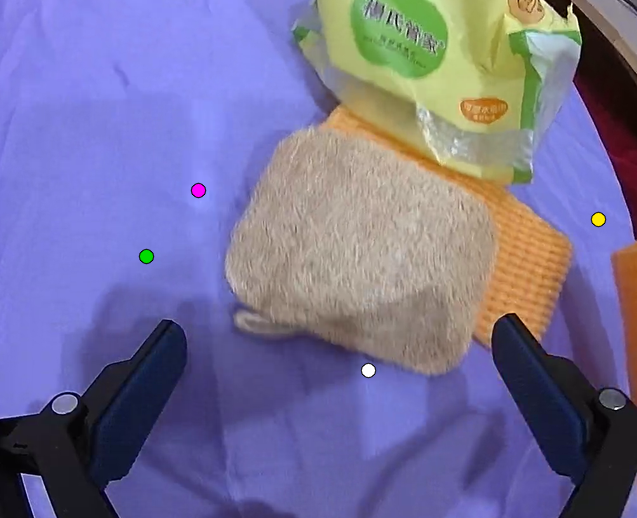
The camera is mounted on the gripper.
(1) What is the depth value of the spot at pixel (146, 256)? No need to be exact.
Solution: Approximately 13 centimetres.
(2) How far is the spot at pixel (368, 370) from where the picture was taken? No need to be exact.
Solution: Approximately 14 centimetres.
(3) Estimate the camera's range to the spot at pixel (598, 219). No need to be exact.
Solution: Approximately 20 centimetres.
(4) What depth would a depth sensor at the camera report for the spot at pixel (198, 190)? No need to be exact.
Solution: Approximately 14 centimetres.
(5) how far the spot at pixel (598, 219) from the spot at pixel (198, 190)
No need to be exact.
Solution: Approximately 24 centimetres.
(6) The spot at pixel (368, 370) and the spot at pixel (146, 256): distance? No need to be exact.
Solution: Approximately 9 centimetres.
